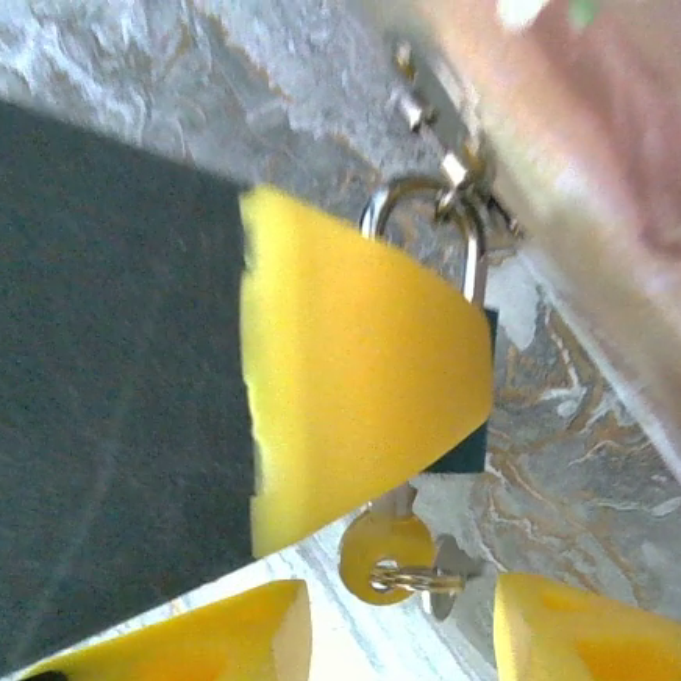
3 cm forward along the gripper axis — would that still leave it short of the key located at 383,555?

No

